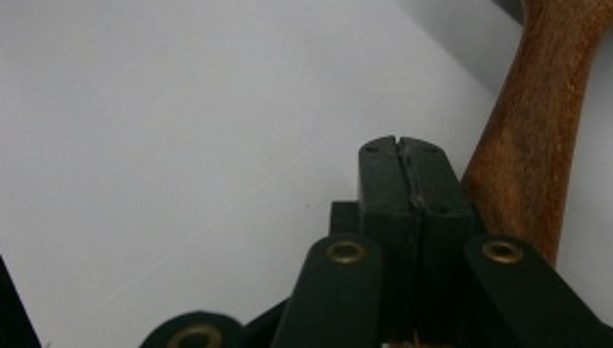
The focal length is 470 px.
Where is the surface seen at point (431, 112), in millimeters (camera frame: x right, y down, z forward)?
(36, -18, 133)

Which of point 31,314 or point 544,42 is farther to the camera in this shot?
point 31,314

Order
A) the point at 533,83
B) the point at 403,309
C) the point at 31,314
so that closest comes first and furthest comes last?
the point at 403,309 → the point at 533,83 → the point at 31,314

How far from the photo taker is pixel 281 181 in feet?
0.447

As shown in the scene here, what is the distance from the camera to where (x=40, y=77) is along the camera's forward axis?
167 mm

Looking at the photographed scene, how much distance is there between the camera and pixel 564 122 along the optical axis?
9.6cm

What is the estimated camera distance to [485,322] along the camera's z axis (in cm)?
6.0

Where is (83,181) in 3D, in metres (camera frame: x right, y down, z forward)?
(-0.067, 0.002, 0.151)

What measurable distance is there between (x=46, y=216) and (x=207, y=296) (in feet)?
0.188

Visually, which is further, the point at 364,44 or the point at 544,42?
the point at 364,44

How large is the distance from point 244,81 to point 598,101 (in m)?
0.104

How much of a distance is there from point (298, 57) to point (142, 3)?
62mm

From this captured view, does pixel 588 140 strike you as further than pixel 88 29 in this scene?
No

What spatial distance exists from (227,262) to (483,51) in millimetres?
95

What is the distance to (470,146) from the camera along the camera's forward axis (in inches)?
5.00

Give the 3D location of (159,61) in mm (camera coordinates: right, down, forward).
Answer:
(-47, -37, 158)

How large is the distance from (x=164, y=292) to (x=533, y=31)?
0.116 m

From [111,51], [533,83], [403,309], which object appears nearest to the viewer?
[403,309]

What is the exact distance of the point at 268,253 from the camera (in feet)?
0.429

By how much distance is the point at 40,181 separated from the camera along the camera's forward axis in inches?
6.06

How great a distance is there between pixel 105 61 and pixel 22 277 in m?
0.070

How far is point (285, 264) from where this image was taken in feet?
0.423

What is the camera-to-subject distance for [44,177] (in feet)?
0.505
